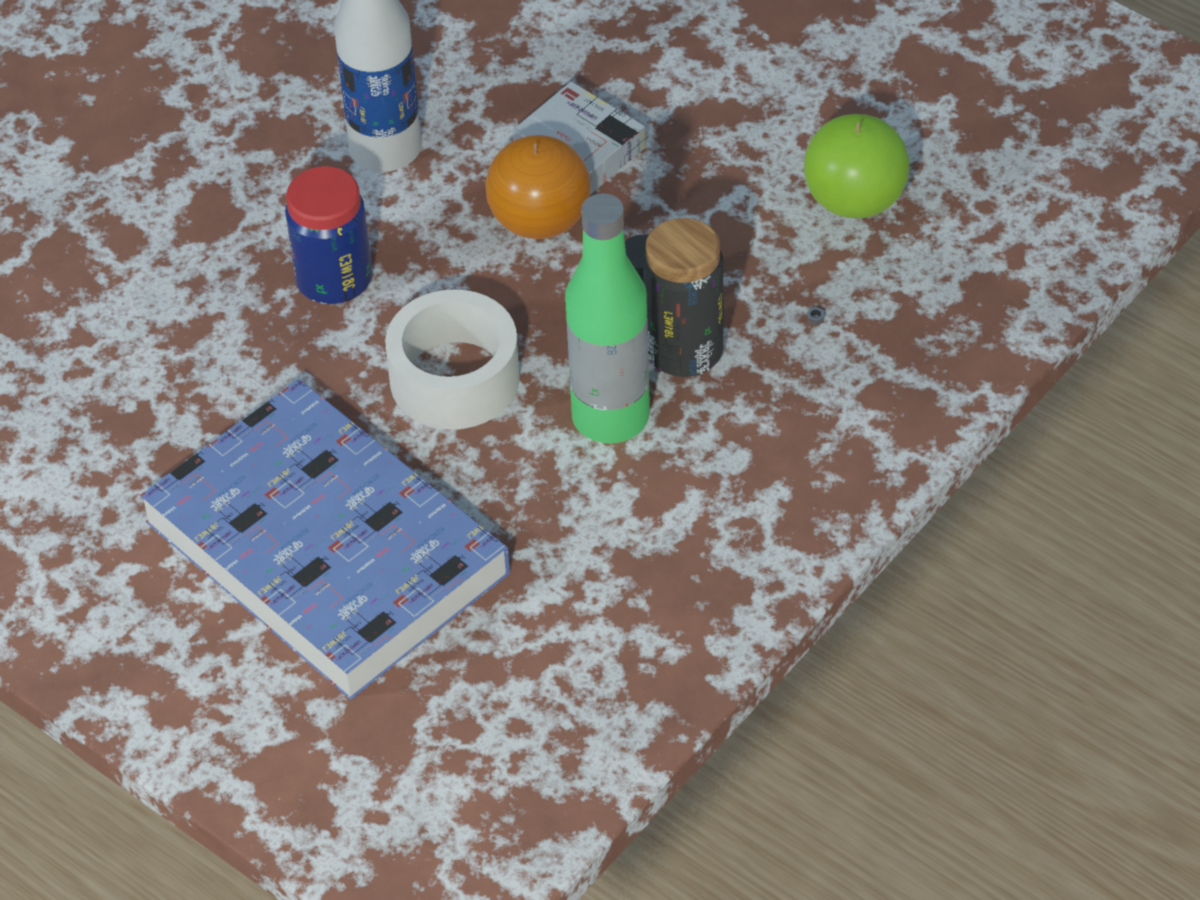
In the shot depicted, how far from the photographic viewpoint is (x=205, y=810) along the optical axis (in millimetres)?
2426

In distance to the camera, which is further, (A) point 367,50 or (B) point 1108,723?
(B) point 1108,723

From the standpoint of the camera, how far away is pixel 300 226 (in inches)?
104.60

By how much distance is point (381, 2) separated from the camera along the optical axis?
2.685 metres

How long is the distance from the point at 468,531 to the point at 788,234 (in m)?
0.406

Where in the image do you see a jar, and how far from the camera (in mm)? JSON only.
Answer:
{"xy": [328, 235], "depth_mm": 2653}

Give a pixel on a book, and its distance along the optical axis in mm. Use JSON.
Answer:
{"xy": [325, 537], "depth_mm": 2533}

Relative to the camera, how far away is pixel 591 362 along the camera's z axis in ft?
8.376

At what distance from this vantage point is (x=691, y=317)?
260.2 centimetres

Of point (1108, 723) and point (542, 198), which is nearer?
point (542, 198)

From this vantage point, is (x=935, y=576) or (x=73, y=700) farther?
(x=935, y=576)

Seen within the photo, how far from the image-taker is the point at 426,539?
2.530 meters

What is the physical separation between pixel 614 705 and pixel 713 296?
0.334 meters

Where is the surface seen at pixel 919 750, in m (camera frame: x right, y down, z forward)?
(0.326, 0.306, 3.497)

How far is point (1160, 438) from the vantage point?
3.743m

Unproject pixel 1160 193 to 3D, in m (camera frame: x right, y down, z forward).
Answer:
(0.453, -0.207, 2.770)

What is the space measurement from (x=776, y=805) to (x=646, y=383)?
964mm

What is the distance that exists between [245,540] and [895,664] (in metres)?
1.188

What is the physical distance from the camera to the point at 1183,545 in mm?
3651
